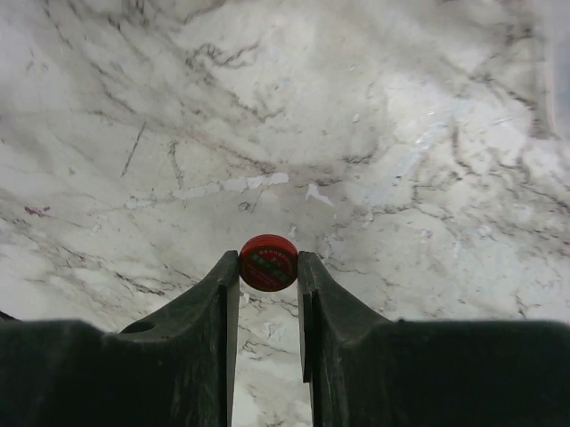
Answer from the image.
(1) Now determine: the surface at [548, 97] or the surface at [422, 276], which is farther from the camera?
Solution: the surface at [422, 276]
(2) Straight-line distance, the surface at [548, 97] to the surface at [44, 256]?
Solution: 28.7 centimeters
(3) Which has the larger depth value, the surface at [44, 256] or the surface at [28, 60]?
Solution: the surface at [44, 256]
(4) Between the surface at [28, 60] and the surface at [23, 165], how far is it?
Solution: 5.3 centimeters
